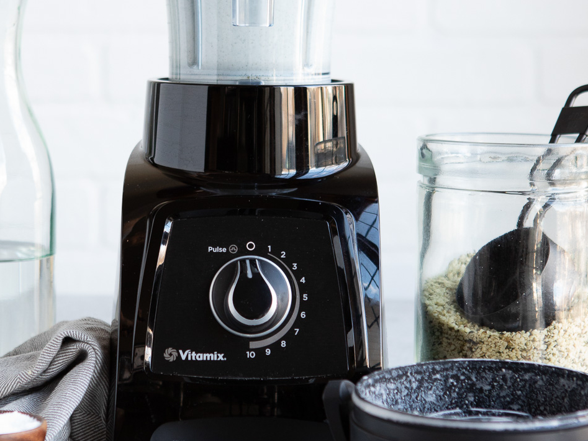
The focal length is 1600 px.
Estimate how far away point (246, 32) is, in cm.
95.3
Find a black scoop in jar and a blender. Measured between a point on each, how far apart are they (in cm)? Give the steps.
Black scoop in jar: pixel (515, 282), depth ≈ 86.5 cm
Blender: pixel (244, 130), depth ≈ 89.2 cm
Offset across the image ≈ 16.6 cm
Depth offset = 89.2 - 86.5 = 2.7 cm
Total distance = √(offset across the image² + depth offset²) = √(16.6² + 2.7²) = 16.8 cm
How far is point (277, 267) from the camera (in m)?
0.863
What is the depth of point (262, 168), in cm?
88.9
